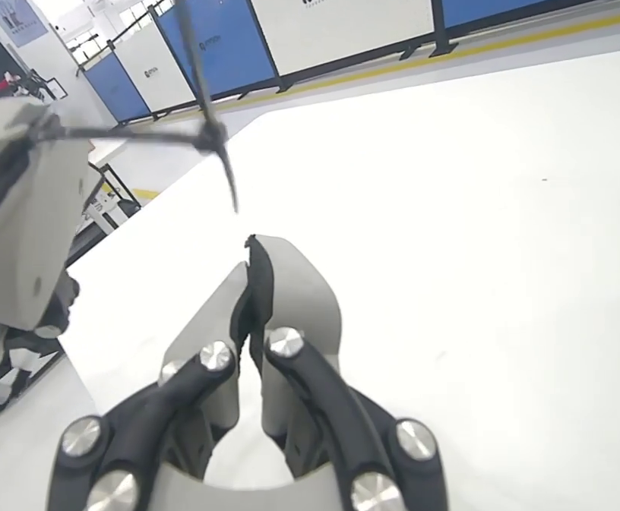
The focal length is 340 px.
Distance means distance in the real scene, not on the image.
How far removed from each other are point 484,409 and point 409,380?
1.58 inches

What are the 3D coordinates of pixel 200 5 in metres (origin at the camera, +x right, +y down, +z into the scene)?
(-0.864, -1.950, 2.579)

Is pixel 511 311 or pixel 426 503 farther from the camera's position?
pixel 511 311

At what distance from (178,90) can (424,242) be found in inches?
150.79

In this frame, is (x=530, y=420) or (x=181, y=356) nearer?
(x=181, y=356)

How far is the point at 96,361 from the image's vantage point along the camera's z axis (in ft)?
1.09

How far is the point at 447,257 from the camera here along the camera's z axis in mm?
271

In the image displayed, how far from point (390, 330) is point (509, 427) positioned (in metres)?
0.09

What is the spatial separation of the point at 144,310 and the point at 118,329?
3.5cm

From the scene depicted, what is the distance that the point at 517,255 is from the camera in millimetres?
250

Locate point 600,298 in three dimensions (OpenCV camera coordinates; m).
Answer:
(0.164, 0.025, 0.211)

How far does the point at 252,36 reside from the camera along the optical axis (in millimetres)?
2587

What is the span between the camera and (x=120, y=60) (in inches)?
133.87

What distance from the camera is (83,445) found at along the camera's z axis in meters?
0.06

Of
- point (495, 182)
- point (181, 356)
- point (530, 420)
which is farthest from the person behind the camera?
point (495, 182)

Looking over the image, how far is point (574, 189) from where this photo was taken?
27.5cm

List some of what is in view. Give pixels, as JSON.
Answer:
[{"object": "black zip tie", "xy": [209, 136]}]

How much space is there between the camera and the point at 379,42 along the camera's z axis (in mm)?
2236
